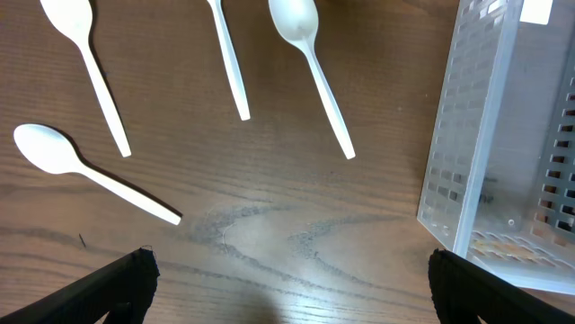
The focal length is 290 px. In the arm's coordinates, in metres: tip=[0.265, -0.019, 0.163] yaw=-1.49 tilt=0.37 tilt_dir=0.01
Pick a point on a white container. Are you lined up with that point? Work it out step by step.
White container: pixel (496, 211)
Spot straight below the gripper: (284, 182)
Gap right in the picture ~ 0.200 m
Gap up in the picture ~ -0.027 m
Picture right, in the arm's axes = (cos(yaw), sin(yaw)) = (cos(-1.49), sin(-1.49)) = (0.081, -0.997)
Picture up, in the arm's axes = (-sin(yaw), cos(yaw)) = (0.997, 0.081)
Move = gap right * picture right + gap up * picture up = 0.200 * (0.081, -0.997) + (-0.027) * (0.997, 0.081) = (-0.011, -0.202) m
Goal = tip + move = (0.265, -0.019) + (-0.011, -0.202) = (0.254, -0.221) m
Length of the move = sqrt((-0.011)**2 + (-0.202)**2) = 0.202 m
Lined up (within 0.02 m)? 0.202 >= 0.02, so no
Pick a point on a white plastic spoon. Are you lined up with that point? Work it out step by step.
White plastic spoon: pixel (42, 143)
Spot straight below the gripper: (284, 182)
Gap right in the picture ~ -0.220 m
Gap up in the picture ~ 0.035 m
Picture right, in the arm's axes = (cos(yaw), sin(yaw)) = (cos(-1.49), sin(-1.49)) = (0.081, -0.997)
Picture up, in the arm's axes = (-sin(yaw), cos(yaw)) = (0.997, 0.081)
Move = gap right * picture right + gap up * picture up = -0.220 * (0.081, -0.997) + 0.035 * (0.997, 0.081) = (0.017, 0.222) m
Goal = tip + move = (0.265, -0.019) + (0.017, 0.222) = (0.282, 0.203) m
Length of the move = sqrt(0.017**2 + 0.222**2) = 0.223 m
Lined up (within 0.02 m)? 0.223 >= 0.02, so no
